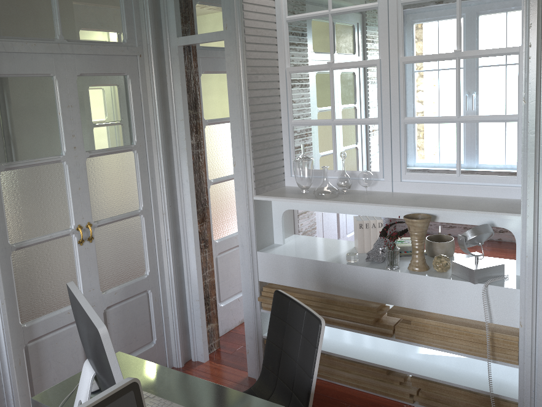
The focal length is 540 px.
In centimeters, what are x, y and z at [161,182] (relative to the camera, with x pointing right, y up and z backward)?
(-70, 13, -350)

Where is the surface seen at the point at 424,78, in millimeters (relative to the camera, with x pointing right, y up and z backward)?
(827, 672, -2904)

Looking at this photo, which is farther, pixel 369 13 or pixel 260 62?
pixel 260 62

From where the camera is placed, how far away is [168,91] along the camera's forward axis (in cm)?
347

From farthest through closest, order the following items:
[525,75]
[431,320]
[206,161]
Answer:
[206,161], [431,320], [525,75]

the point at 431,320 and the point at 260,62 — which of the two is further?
the point at 260,62

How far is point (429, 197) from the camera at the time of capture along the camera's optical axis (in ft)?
9.52

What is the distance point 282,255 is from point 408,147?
955mm

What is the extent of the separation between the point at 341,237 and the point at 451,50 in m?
3.18

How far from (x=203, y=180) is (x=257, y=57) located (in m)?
0.97

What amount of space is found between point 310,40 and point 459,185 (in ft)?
4.02

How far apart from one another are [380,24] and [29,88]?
6.23 feet

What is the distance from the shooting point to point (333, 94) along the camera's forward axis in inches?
126

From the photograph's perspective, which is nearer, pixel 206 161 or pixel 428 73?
pixel 428 73

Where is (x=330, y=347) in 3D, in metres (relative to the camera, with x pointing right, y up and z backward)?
(0.35, -0.85, -3.24)

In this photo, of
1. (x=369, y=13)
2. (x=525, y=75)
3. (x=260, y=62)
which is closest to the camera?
(x=525, y=75)

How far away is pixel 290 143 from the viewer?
3.44m

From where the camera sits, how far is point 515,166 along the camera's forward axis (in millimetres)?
2740

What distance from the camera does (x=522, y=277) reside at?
2.48 m

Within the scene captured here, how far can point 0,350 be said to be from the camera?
269 centimetres

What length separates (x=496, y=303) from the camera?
258 cm

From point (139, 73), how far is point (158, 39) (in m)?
0.26

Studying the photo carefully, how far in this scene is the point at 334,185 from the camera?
10.9ft
